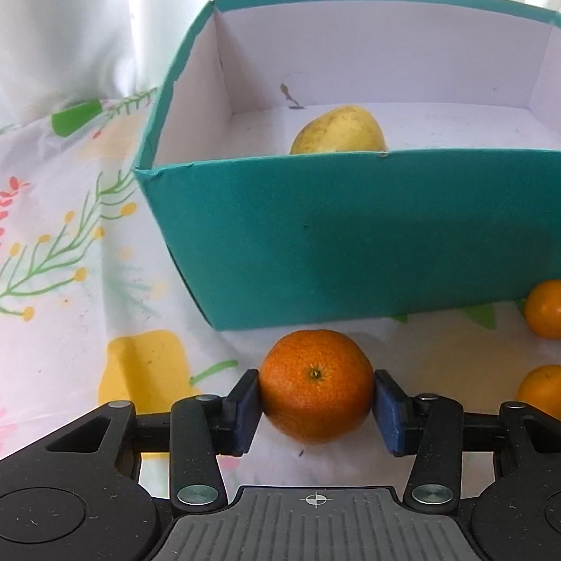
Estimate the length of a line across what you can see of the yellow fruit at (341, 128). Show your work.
Actual span: about 4.5 cm
Endpoints: (301, 130), (380, 127)
Span in the image = sqrt((380 - 301)^2 + (130 - 127)^2) = 79 px
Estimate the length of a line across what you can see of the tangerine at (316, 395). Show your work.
Actual span: about 4.0 cm
Endpoints: (316, 330), (316, 443)
Span in the image = 443 - 330 = 113 px
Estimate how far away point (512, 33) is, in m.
0.254
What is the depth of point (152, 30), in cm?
29.8
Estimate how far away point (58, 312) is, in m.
0.214
